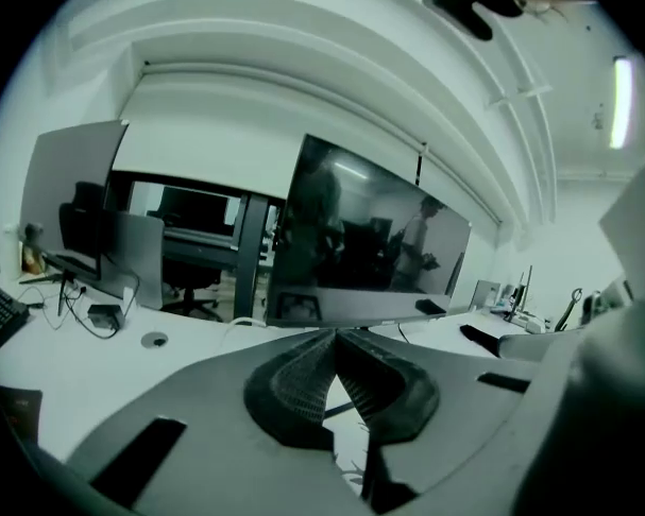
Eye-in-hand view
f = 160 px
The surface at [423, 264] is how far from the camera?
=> Around 15.3 in
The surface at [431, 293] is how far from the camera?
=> Around 17.0 in
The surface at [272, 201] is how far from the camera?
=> Around 26.4 in
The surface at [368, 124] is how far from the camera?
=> Around 27.0 in
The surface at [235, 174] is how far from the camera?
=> Around 22.2 in
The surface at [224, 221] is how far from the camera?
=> Around 25.3 in
